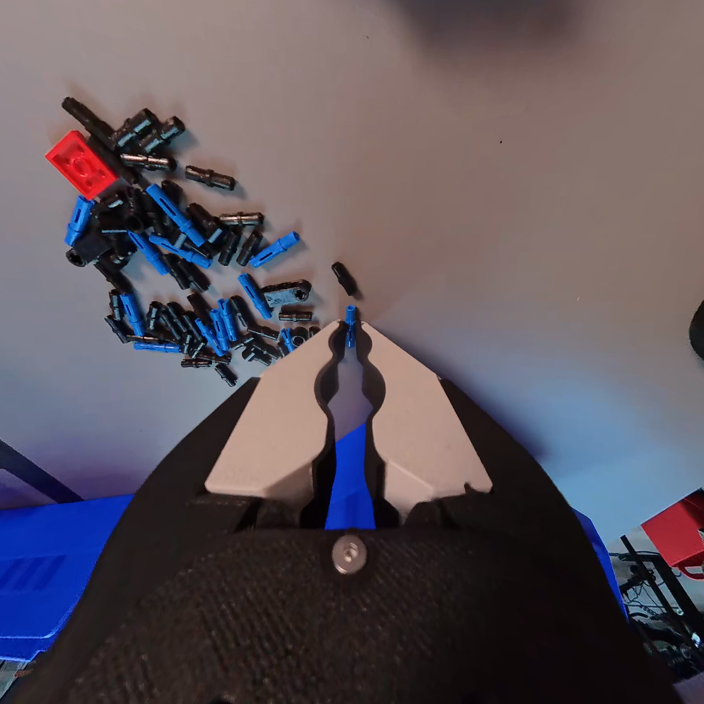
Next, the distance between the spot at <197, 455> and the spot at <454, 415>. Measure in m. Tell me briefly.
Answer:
It's about 0.067 meters.
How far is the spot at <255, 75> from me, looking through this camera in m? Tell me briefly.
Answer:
Its depth is about 0.093 meters.
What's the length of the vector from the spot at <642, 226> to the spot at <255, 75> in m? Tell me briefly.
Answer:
Roughly 0.155 meters.
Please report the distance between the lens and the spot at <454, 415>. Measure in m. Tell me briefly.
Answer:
The camera is 0.083 meters from the spot at <454, 415>.
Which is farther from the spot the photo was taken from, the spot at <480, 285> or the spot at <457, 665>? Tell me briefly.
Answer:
The spot at <480, 285>.
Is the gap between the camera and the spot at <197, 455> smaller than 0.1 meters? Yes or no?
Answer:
yes
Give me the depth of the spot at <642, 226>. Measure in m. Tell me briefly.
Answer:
0.120 meters from the camera.
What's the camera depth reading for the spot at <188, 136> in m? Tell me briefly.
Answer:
It's roughly 0.103 meters from the lens.
